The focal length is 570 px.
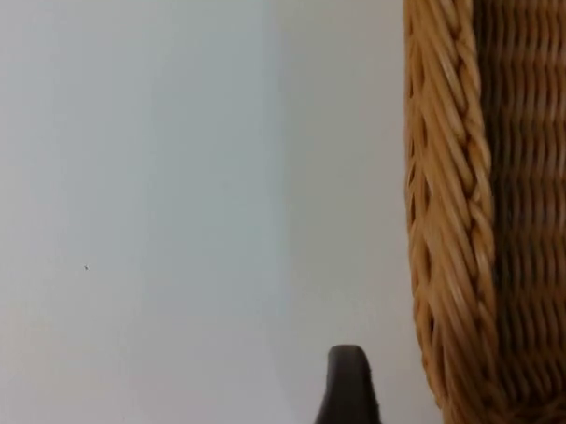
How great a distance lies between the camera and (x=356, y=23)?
225mm

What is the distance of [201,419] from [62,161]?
9.7 cm

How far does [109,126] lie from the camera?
0.640ft

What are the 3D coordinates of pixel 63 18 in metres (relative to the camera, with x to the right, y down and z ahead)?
(-0.074, -0.066, 0.196)

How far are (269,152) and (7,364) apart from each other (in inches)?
4.33

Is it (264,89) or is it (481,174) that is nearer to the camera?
(481,174)

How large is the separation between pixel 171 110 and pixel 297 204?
0.183 ft

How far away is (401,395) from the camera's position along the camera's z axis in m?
0.208

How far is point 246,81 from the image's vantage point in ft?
0.690

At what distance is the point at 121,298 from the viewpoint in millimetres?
188

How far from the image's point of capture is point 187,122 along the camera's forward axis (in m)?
0.202

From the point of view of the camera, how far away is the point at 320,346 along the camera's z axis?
0.665ft

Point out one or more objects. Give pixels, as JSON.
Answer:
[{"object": "woven wall", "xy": [445, 221]}]

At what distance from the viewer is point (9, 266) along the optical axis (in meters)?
0.181

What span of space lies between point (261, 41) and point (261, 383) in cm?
12.3

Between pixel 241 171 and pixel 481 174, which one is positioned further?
pixel 241 171

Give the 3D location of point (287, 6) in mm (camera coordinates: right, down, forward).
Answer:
(2, -78, 219)
